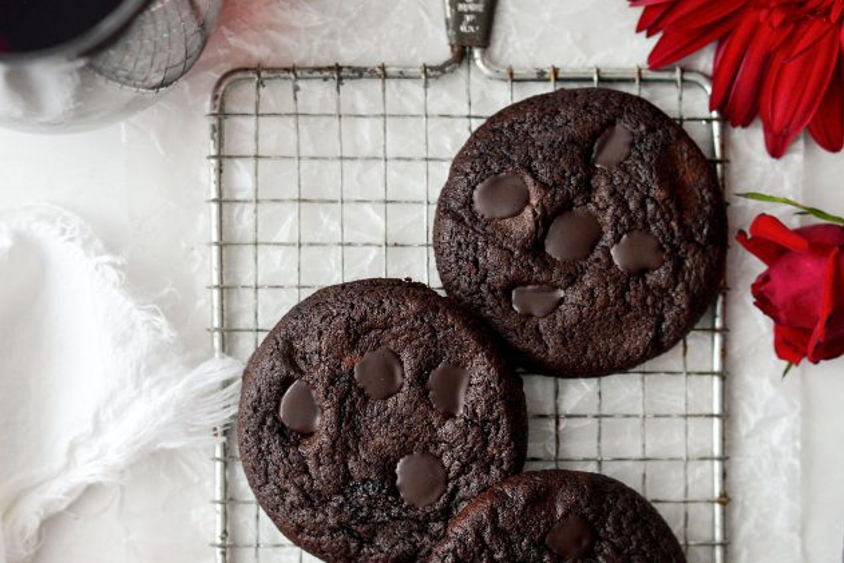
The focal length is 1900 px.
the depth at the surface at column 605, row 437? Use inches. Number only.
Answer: 20.8
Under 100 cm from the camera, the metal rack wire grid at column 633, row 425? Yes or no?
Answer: Yes
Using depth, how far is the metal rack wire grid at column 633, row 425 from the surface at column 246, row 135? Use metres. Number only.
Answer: 0.134
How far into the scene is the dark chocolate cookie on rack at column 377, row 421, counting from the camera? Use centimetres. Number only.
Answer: 50.9
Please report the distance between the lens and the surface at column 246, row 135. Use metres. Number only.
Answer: 0.525
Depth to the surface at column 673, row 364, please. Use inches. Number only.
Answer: 20.8
